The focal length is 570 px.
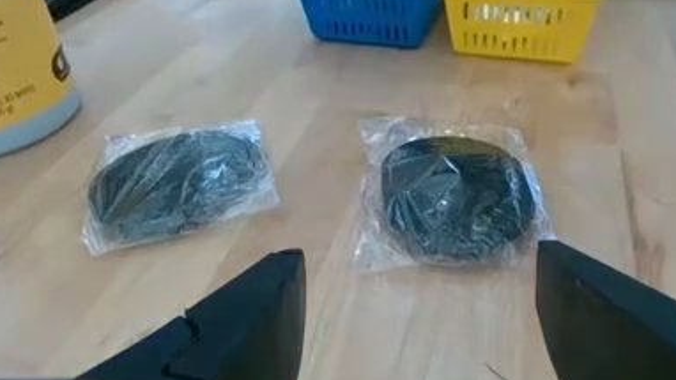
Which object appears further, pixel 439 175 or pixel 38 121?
pixel 38 121

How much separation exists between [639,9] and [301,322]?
49.6cm

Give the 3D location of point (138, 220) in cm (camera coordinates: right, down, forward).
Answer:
(-10.1, 1.5, 29.9)

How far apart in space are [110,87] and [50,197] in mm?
131

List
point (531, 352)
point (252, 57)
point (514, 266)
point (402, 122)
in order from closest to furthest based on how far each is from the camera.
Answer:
1. point (531, 352)
2. point (514, 266)
3. point (402, 122)
4. point (252, 57)

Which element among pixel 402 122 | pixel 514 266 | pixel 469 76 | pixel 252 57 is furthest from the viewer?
pixel 252 57

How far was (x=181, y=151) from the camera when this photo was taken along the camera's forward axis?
329 millimetres

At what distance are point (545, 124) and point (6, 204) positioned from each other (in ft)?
1.05

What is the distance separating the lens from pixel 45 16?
1.219 feet

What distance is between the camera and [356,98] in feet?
1.30

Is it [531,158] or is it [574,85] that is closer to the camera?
[531,158]

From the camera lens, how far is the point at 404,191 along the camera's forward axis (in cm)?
30.3

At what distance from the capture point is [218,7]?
0.55 meters

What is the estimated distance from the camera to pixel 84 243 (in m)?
0.30

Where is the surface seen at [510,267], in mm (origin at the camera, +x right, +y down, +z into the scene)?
(79, 35, 259)

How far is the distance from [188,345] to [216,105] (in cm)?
34.6

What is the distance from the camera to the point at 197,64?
456mm

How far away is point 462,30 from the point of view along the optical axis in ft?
1.36

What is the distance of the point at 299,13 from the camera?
52.4cm

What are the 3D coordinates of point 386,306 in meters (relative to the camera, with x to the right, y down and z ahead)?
(0.021, 0.050, 0.249)

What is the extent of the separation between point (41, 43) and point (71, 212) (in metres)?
0.12

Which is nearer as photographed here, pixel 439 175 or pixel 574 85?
pixel 439 175

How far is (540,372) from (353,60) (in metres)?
0.29
